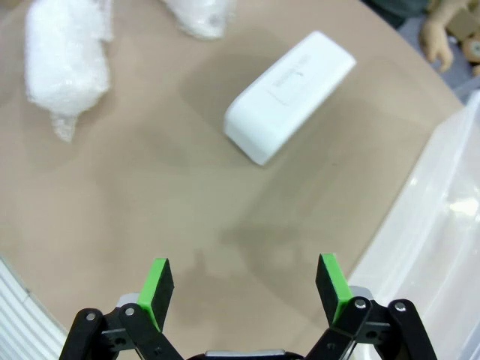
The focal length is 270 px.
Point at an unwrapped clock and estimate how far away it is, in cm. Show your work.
Location: (289, 96)
Edge pixels: (264, 73), (310, 115)
Apparent span = sqrt((310 - 264)^2 + (115 - 73)^2) = 62 px
Actual span: about 5.1 cm
Distance = focal length * actual span / apparent span = 270 * 5.1 / 62 = 22.2 cm
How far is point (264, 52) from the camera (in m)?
0.29
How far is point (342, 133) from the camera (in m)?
0.29
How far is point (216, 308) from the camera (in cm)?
25.2
